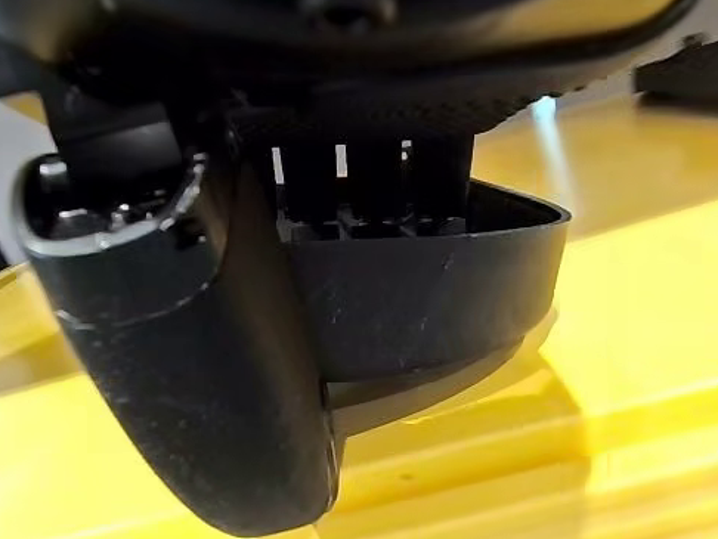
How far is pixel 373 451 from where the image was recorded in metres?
0.114

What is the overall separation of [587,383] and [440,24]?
0.101 meters

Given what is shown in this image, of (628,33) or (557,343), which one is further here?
(557,343)

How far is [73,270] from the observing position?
0.165ft

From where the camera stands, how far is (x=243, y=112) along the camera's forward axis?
0.066m

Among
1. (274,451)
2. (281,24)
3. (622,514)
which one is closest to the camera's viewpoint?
(281,24)

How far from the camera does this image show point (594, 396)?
11.7 centimetres

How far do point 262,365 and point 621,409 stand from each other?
91 millimetres

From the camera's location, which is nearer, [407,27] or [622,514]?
[407,27]

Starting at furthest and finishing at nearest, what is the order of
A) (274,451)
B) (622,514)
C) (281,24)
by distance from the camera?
1. (622,514)
2. (274,451)
3. (281,24)

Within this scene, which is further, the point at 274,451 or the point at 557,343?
the point at 557,343

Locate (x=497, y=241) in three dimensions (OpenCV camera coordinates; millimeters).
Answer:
(30, -6, 101)

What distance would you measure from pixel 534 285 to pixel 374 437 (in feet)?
0.181

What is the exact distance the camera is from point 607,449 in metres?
0.113

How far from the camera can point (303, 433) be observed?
3.01 inches

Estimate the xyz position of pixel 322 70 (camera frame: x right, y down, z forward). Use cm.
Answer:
(-0.5, -2.7, 5.9)

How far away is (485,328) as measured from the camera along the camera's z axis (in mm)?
107

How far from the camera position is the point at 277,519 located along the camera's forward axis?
0.268 ft

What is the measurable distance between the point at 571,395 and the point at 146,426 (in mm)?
101

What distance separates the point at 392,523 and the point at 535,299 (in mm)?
65

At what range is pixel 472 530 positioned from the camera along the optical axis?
0.359ft

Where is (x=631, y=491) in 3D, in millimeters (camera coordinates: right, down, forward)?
(61, 50, 108)

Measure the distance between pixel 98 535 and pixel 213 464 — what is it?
0.079 meters
